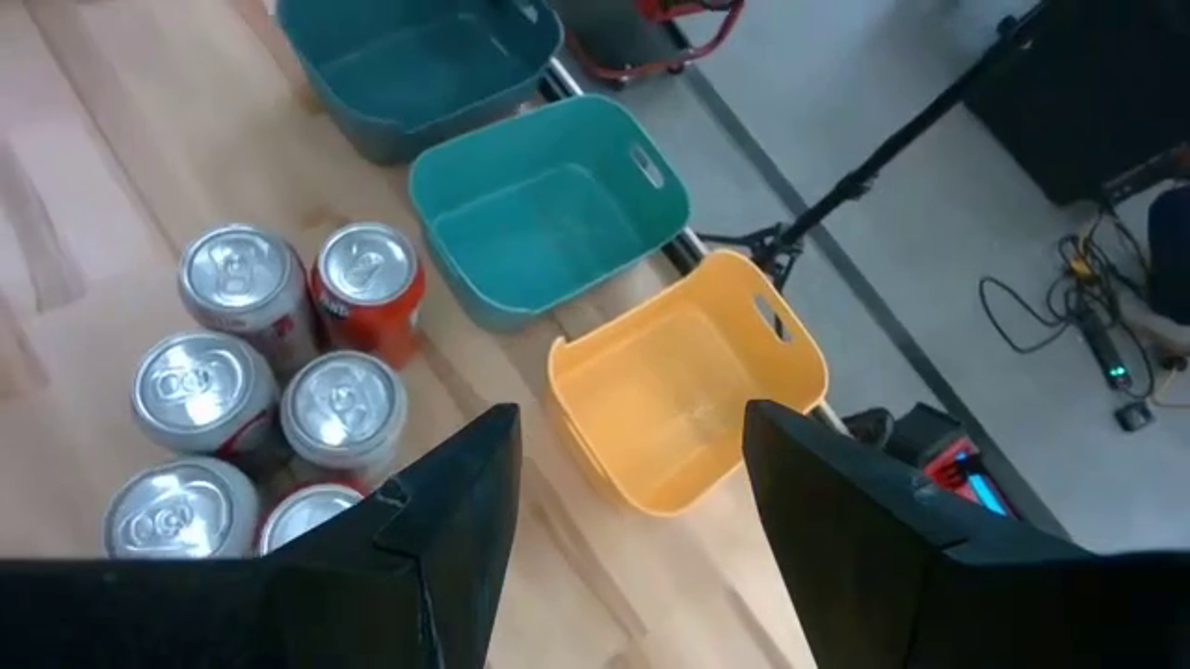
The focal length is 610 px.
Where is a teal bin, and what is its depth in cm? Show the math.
Pixel: (551, 201)
Edges: (505, 122), (593, 286)
Apparent size = sqrt((593 - 505)^2 + (286 - 122)^2) = 186 px
Actual size ≈ 15.2 cm
Depth = focal length * actual size / apparent size = 610 * 15.2 / 186 = 49.8 cm
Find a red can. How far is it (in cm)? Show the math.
Pixel: (369, 272)
Edges: (312, 284), (421, 299)
Apparent size = sqrt((421 - 312)^2 + (299 - 284)^2) = 110 px
Actual size ≈ 6.1 cm
Depth = focal length * actual size / apparent size = 610 * 6.1 / 110 = 33.8 cm
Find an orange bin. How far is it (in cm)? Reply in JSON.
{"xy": [655, 381], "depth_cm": 51.1}
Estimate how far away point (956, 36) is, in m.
2.458
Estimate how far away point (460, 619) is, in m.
0.071
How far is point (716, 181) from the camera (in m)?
1.760
